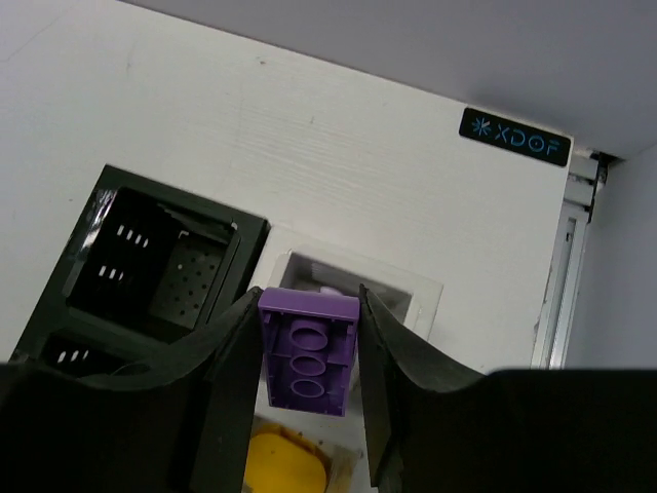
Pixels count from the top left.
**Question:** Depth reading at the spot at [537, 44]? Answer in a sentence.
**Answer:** I'd say 320 millimetres.

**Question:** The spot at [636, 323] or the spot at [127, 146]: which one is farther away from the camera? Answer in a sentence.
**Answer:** I'd go with the spot at [127, 146].

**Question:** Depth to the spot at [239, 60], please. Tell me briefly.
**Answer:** Around 401 millimetres.

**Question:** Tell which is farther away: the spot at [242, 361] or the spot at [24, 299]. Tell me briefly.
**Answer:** Probably the spot at [24, 299].

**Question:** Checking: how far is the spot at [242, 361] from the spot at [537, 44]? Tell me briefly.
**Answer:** Around 348 millimetres.

